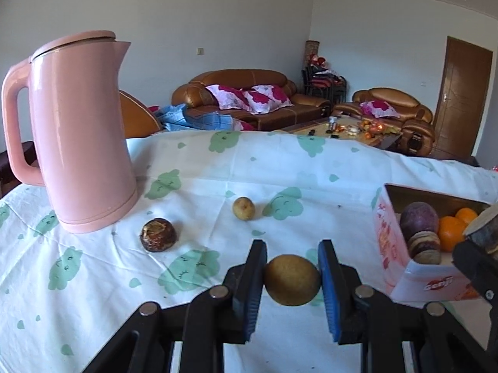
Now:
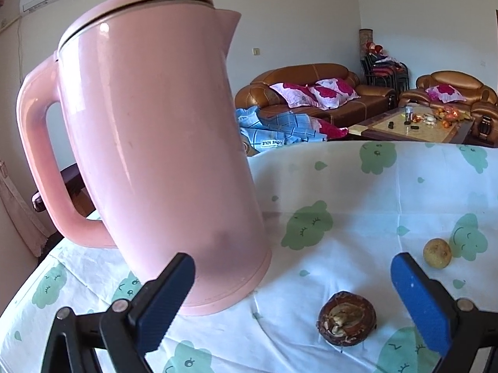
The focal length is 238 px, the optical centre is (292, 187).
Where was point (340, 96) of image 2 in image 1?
[272, 102]
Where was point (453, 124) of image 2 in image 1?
[376, 136]
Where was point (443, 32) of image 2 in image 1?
[389, 51]
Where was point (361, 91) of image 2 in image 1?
[296, 99]
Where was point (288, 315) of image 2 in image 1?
[130, 233]
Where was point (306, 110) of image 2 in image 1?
[234, 113]
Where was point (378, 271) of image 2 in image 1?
[196, 216]
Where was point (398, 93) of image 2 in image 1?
[333, 105]
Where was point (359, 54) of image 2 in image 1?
[302, 64]
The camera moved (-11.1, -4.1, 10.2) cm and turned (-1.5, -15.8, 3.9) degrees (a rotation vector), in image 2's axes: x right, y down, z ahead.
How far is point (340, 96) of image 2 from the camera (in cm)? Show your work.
Same point in image 1: (272, 102)
Lens distortion: too large to triangulate
Depth by eye ~ 257.0 cm
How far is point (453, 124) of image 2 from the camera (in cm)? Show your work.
Same point in image 1: (376, 136)
Lens distortion: too large to triangulate
Depth by eye ~ 158.2 cm
